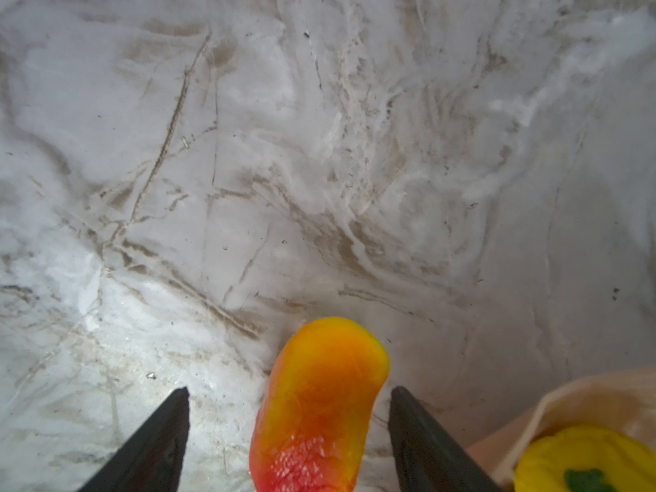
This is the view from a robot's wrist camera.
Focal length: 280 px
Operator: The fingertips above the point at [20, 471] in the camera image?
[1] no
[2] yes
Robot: 2
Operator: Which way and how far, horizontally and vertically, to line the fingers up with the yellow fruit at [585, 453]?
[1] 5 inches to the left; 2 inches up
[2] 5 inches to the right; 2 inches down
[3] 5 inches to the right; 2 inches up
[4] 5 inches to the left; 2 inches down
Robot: 2
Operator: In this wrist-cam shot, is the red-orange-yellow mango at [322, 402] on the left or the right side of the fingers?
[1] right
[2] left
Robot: 1
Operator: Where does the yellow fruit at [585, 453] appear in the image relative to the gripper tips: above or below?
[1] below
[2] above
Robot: 1
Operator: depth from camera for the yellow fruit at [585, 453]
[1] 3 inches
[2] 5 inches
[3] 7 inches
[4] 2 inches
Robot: 2
